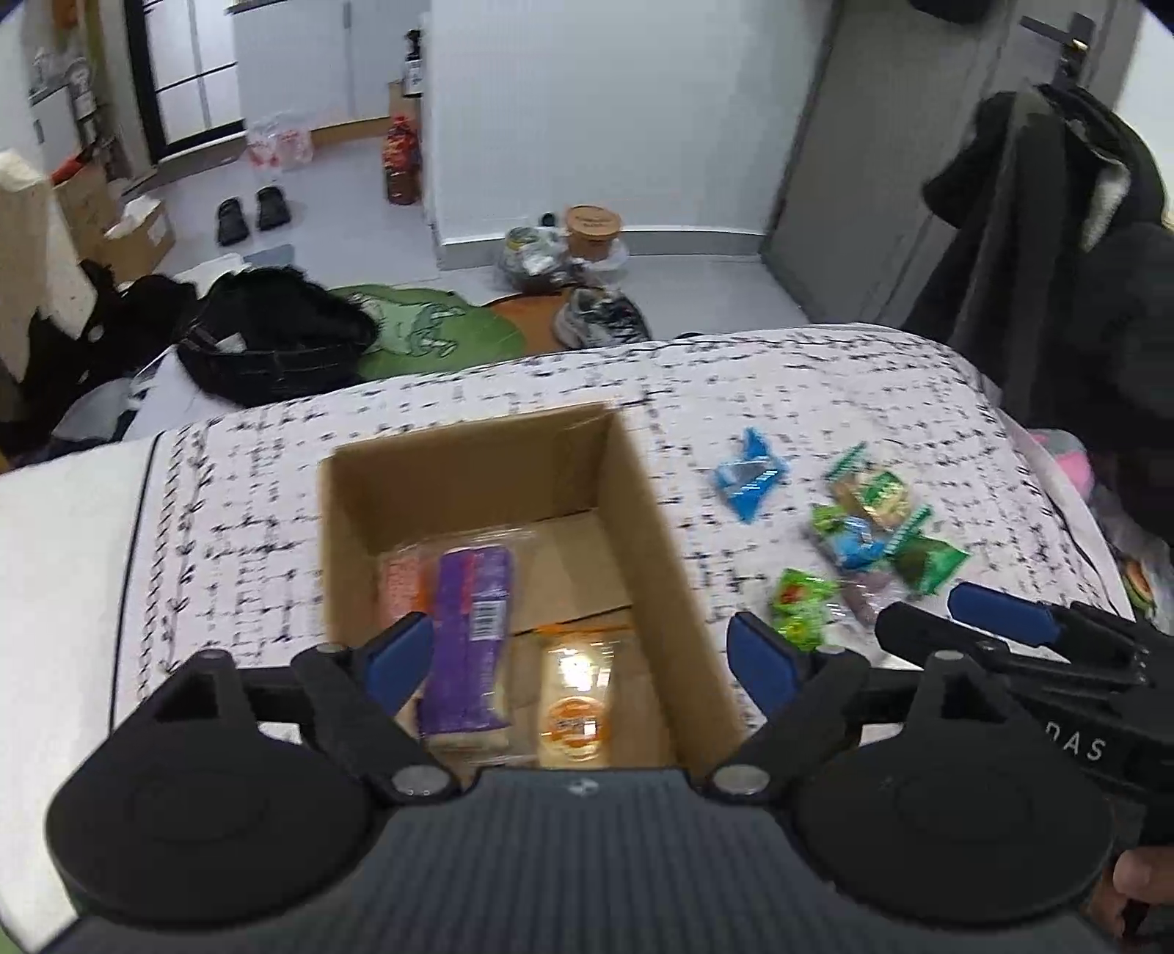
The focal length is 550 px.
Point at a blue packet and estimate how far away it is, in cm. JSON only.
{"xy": [743, 481], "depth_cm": 35.5}
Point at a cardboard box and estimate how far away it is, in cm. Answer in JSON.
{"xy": [564, 475], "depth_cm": 31.1}
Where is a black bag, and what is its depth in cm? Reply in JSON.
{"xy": [266, 336], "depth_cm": 81.8}
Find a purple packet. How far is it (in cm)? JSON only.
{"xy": [470, 604], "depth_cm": 27.9}
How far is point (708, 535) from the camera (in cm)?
35.2
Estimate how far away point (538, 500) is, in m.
0.323
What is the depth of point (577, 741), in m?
0.243
